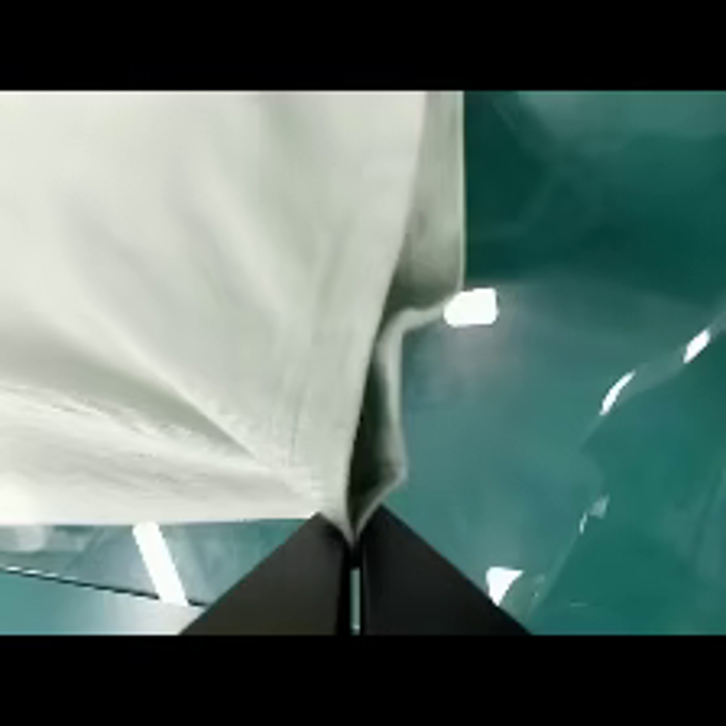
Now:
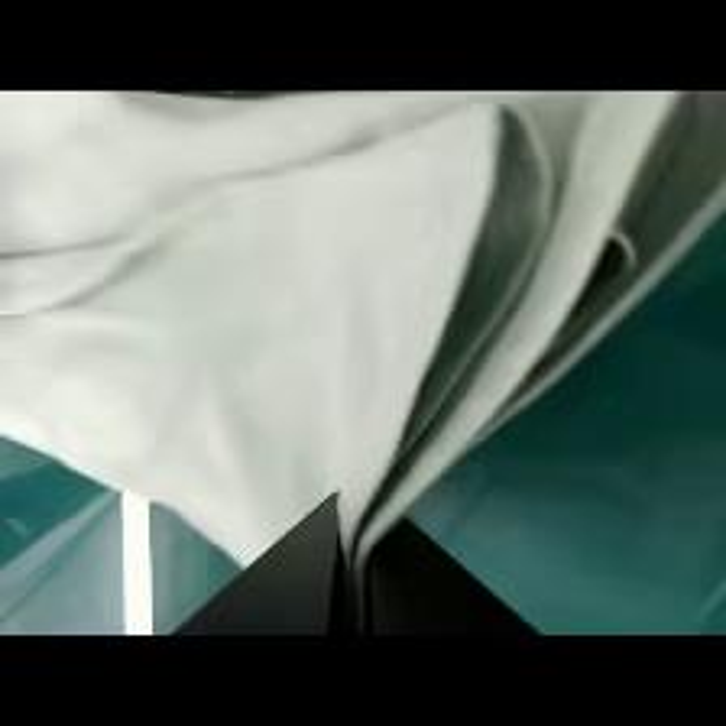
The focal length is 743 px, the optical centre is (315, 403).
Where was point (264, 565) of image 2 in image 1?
on the gripper
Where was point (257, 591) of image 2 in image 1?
on the gripper
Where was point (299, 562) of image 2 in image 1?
on the gripper
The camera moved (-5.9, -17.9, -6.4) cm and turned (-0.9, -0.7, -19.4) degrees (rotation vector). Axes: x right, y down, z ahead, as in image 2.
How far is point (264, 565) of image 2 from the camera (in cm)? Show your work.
Same point in image 1: it moves with the camera, so can't triangulate
Depth by eye: about 12.6 cm
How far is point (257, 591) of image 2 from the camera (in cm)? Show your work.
Same point in image 1: it moves with the camera, so can't triangulate
Depth by eye: about 11.7 cm
